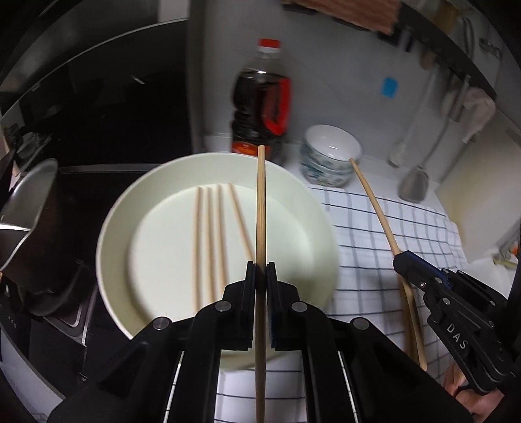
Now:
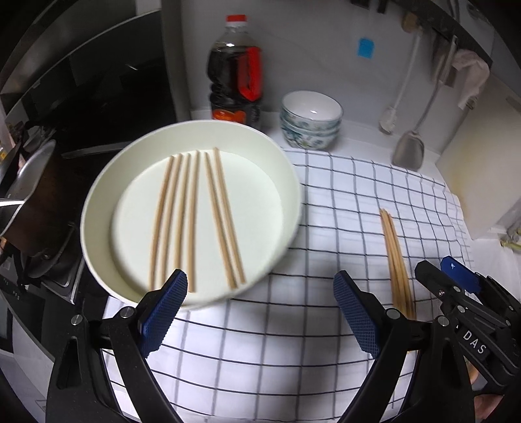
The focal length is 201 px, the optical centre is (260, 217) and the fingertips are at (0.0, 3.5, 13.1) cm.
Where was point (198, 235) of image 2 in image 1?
[230, 273]
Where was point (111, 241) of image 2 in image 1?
[128, 278]
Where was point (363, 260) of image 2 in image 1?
[380, 295]
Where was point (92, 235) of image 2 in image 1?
[109, 269]
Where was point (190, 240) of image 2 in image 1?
[222, 279]
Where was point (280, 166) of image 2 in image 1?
[309, 207]
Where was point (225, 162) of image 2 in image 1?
[251, 200]
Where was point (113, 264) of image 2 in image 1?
[131, 304]
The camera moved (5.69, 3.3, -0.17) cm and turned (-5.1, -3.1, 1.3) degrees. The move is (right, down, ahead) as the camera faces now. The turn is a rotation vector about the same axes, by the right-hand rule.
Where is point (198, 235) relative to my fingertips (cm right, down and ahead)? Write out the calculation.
Same point in image 1: (230, 273)
Lens distortion: small
Without the rotation = (230, 273) rotated by (5.1, 3.1, -1.3) degrees = (243, 254)
Disparity in x = 243 - 198 = 45 px
Pixels from centre = 243 - 260 = -17 px
Depth = (focal length * move right - pixels from centre * move ahead) / disparity = (201 * 5.69 - (-17) * (-0.17)) / 45 = (1143.69 - 2.89) / 45 = 1140.8 / 45 = 25.4 cm
Right of the camera ≈ -8.1 cm
Down from the camera ≈ 2.3 cm
Offset = (right, down, depth) - fingertips = (-8.1, 2.3, 25.4) - (0.0, 3.5, 13.1) = (-8.1, -1.2, 12.3) cm
Between the fingers? no
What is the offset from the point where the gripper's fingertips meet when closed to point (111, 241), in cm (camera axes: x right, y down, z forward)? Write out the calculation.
Same point in image 1: (128, 278)
Lens distortion: too large to triangulate
Estimated depth ≈ 23.1 cm
Right of the camera ≈ -21.8 cm
Down from the camera ≈ 3.5 cm
Offset = (right, down, depth) - fingertips = (-21.8, 3.5, 23.1) - (0.0, 3.5, 13.1) = (-21.8, 0.0, 10.0) cm
Between the fingers? no
